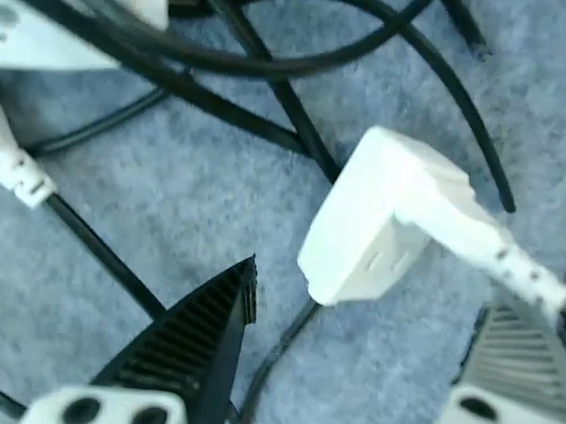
Q: Which lies at a shorter distance from the camera: pixel (154, 183) or the white outlet socket at (380, 218)?
A: The white outlet socket at (380, 218).
Q: Find the distance between pixel (507, 136) and the camera. Give it in cm.
A: Approximately 13.5 cm.
Q: Which is at less depth: pixel (74, 410) or pixel (216, 106)?
A: Pixel (74, 410).
Q: Pixel (294, 71) or pixel (260, 153): which one is farther away from the camera?
A: Pixel (260, 153).
Q: So how far away from us is pixel (223, 116) in this picture? Give it in cm.
A: Approximately 11.7 cm.
Q: Determine the distance from the white outlet socket at (380, 218) to pixel (216, 106). Give it in cm.
A: Approximately 5.5 cm.
Q: Can you estimate how far pixel (260, 153) is from pixel (507, 136)? Give it in cm.
A: Approximately 8.0 cm.
